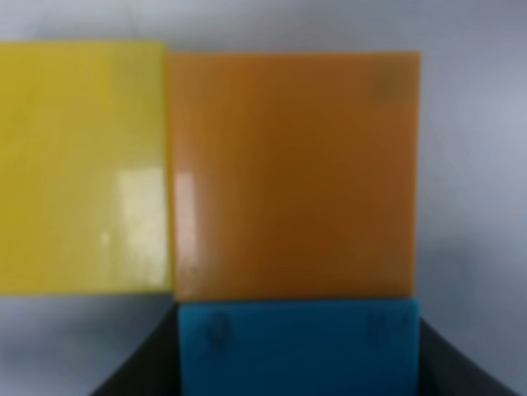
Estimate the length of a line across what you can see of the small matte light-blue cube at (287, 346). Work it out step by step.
Actual size ≈ 4.3 cm
Edges: (179, 346), (417, 346)
Size in the image = 417 − 179 = 238 px
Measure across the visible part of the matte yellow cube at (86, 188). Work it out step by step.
Actual size ≈ 4.7 cm
Edges: (86, 41), (86, 294)
Size in the image = 294 − 41 = 253 px
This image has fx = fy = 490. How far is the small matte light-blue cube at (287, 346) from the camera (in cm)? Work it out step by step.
Depth = focal length × actual size / size in the image = 490 × 4.3 / 238 = 8.9 cm
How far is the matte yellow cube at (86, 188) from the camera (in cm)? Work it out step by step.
Depth = focal length × actual size / size in the image = 490 × 4.7 / 253 = 9.1 cm
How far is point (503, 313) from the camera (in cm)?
11.5
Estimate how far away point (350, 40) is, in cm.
11.0
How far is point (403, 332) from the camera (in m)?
0.091
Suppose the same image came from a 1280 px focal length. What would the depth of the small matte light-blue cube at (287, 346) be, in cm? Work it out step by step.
Depth = focal length × actual size / size in the image = 1280 × 4.3 / 238 = 23.1 cm
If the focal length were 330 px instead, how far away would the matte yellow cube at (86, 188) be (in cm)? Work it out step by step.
Depth = focal length × actual size / size in the image = 330 × 4.7 / 253 = 6.1 cm
